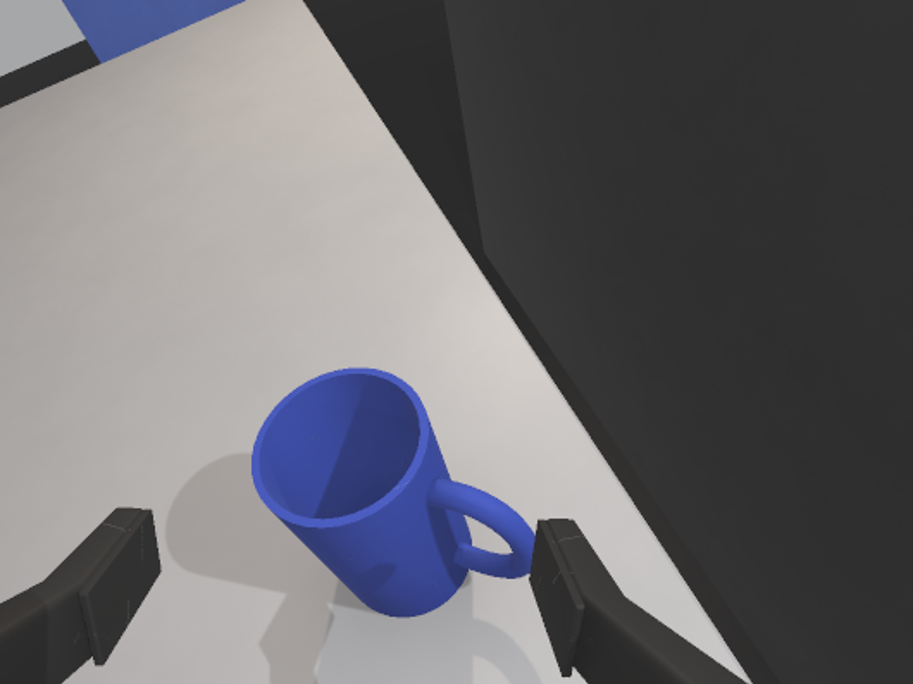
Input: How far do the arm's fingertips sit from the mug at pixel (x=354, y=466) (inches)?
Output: approx 4.8 in
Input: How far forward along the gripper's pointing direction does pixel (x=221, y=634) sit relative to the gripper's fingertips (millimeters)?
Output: Pixel (x=221, y=634) is 99 mm ahead.
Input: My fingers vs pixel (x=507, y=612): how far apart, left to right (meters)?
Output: Probably 0.063 m to the right.
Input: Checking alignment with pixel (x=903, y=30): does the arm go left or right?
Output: Right.
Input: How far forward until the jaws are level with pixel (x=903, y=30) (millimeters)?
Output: Still 237 mm.
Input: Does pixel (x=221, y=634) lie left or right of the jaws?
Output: Should be left.
